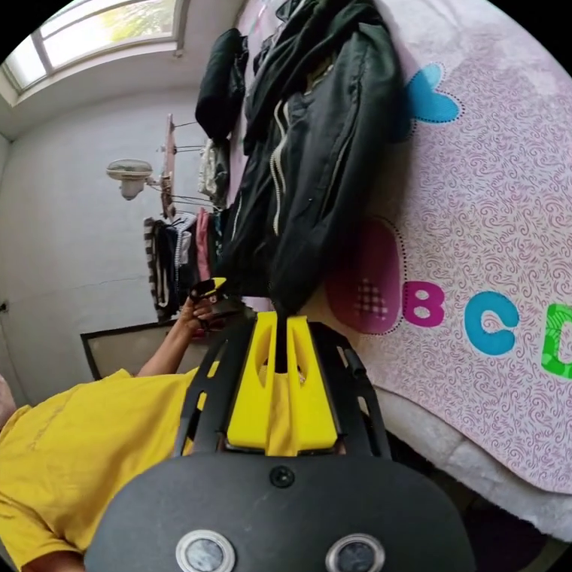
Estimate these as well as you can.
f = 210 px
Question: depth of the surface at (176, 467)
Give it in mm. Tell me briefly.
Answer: In camera coordinates, the surface at (176, 467) has a depth of 36 millimeters.

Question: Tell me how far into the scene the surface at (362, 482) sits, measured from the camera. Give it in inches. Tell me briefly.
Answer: The surface at (362, 482) is at a depth of 1.4 inches.

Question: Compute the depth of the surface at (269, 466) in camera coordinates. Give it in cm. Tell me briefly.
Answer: The estimated depth of the surface at (269, 466) from the camera is 4.0 centimeters.

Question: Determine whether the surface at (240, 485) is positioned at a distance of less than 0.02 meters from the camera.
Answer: nope

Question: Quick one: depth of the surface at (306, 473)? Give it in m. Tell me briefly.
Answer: The camera is separated from the surface at (306, 473) by 0.039 meters.

